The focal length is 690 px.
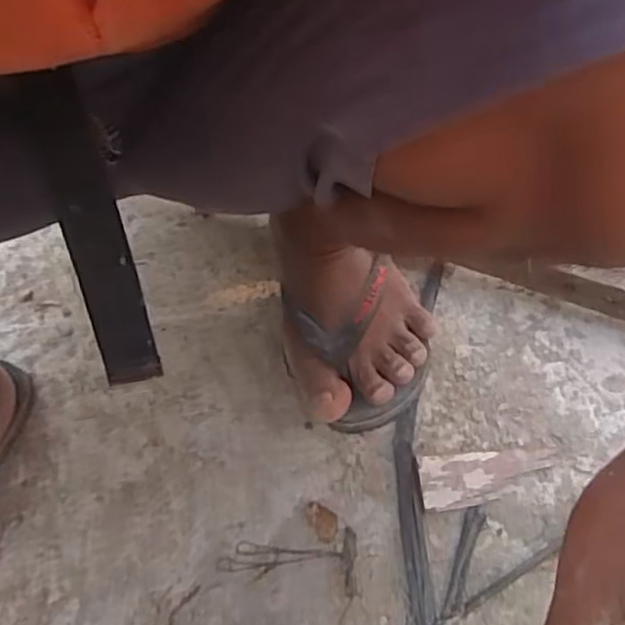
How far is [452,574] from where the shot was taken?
426mm

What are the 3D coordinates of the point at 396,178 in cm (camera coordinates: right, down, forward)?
(2.7, -4.1, 21.2)

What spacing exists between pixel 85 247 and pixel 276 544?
0.246 meters

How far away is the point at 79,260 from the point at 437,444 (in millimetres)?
283

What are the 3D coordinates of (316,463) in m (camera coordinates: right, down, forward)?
(0.005, 0.107, 0.486)

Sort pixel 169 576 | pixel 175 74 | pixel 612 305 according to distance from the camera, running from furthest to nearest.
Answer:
pixel 612 305 → pixel 169 576 → pixel 175 74

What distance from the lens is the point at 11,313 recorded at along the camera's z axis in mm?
592

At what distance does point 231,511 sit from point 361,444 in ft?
0.324

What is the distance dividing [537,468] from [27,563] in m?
0.339

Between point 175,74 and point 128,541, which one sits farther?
point 128,541

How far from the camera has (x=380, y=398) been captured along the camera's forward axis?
479 millimetres

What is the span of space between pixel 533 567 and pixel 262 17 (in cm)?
35.7

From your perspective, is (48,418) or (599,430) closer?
(599,430)

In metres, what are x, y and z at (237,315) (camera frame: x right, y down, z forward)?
(-0.058, 0.003, 0.568)

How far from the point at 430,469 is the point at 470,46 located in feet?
1.105

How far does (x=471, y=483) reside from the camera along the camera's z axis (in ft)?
1.490

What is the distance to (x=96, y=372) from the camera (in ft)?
1.804

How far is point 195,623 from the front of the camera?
0.431m

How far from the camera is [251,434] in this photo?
507 millimetres

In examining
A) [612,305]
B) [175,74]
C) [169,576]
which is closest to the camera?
[175,74]

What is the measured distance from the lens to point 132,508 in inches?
18.77

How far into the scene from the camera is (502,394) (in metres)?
0.498
